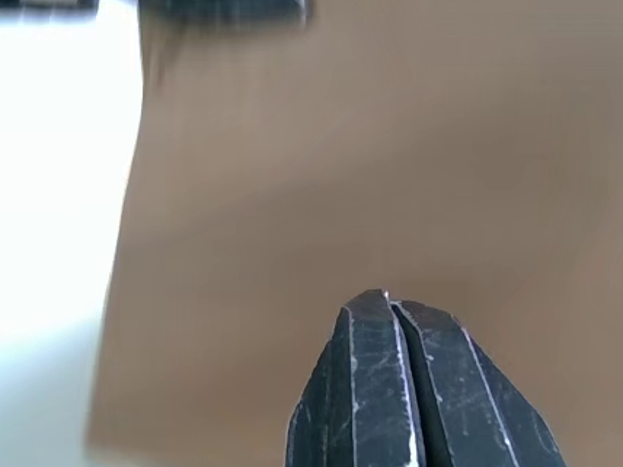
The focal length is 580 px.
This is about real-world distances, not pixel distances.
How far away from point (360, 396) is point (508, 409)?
17 mm

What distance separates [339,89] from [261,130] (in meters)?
0.020

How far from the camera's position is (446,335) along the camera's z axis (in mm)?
73

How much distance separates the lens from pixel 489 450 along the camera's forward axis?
0.192 ft

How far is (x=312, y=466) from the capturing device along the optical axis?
0.197ft

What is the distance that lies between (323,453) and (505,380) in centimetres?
2.4

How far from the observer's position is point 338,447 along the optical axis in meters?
0.060

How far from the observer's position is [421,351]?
70 mm

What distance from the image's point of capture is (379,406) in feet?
0.207

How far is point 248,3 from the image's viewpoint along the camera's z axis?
0.455 ft

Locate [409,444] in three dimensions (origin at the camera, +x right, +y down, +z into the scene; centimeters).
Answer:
(1.0, 2.2, 5.9)

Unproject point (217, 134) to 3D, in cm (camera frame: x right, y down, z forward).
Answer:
(-2.2, -2.3, 13.6)

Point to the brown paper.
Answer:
(542, 160)

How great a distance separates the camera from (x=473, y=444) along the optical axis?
59mm
